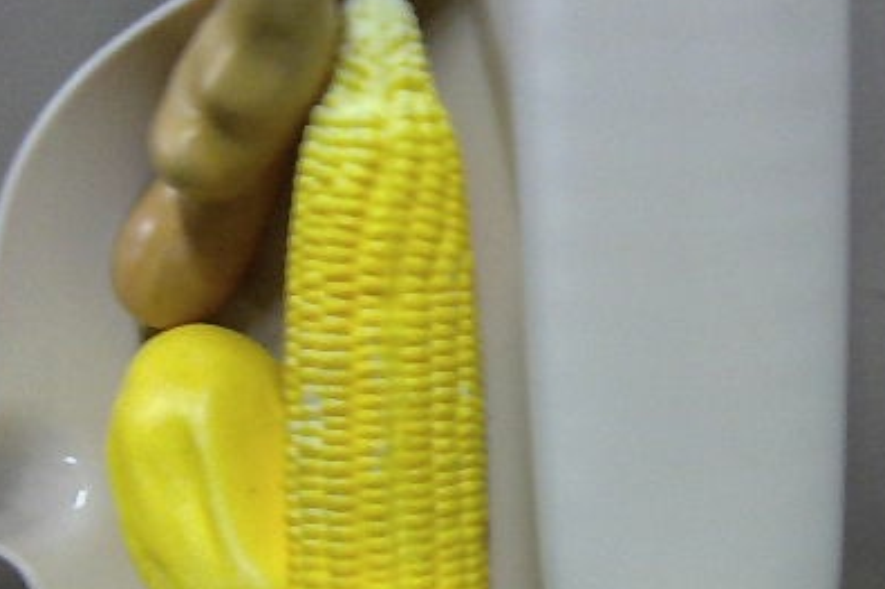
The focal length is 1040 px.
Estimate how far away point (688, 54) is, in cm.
12.2
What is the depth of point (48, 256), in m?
0.288
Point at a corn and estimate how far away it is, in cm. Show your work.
Location: (379, 346)
Endpoints: (286, 357), (479, 354)
Size in the image = sqrt((479 - 286)**2 + (357 - 354)**2) = 193 px
Physical size ~ 4.8 cm
Depth = focal length * physical size / size in the image = 1040 * 4.8 / 193 = 25.9 cm
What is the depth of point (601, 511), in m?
0.130
